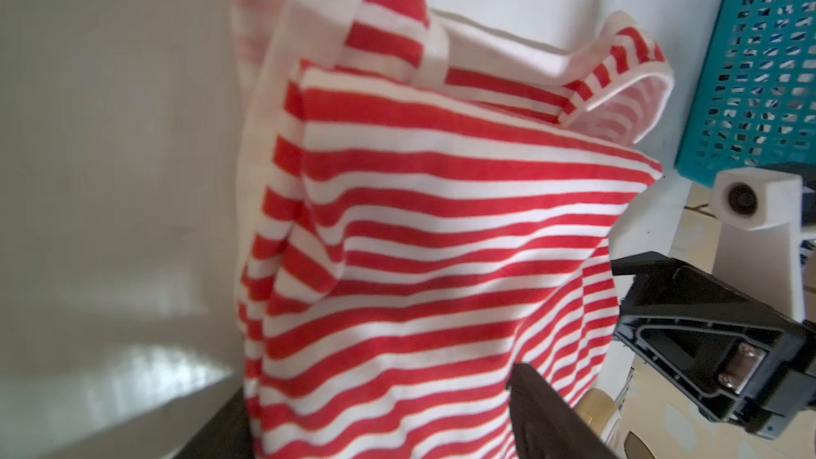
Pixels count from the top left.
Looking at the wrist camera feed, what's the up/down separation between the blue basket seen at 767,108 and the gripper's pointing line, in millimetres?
Move 30 mm up.

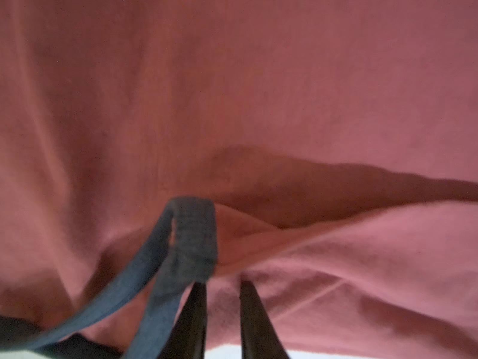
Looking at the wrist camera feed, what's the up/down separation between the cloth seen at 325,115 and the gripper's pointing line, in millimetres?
Move 73 mm up.

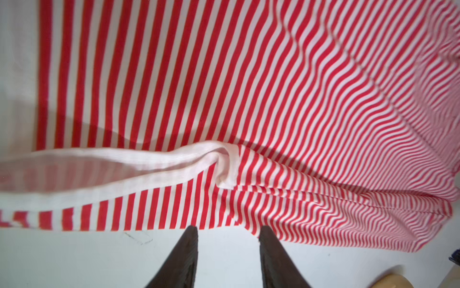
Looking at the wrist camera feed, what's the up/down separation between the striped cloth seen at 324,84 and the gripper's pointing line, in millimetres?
Move 65 mm up.

